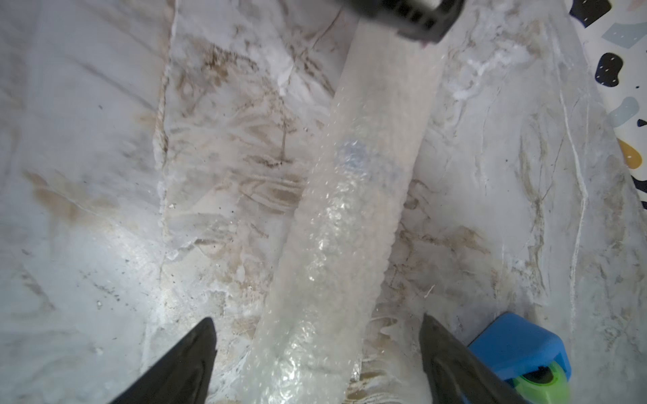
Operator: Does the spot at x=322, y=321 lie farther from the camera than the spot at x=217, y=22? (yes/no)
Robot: no
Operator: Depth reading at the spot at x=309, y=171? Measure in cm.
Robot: 21.1cm, roughly.
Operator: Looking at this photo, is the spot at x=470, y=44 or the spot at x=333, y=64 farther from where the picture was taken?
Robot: The spot at x=470, y=44 is the more distant one.
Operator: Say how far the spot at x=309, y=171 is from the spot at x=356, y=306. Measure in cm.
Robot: Close to 11.4cm.
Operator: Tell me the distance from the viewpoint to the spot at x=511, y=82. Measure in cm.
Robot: About 28.7cm from the camera.
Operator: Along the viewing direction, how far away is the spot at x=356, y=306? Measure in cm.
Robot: Looks like 15.2cm.
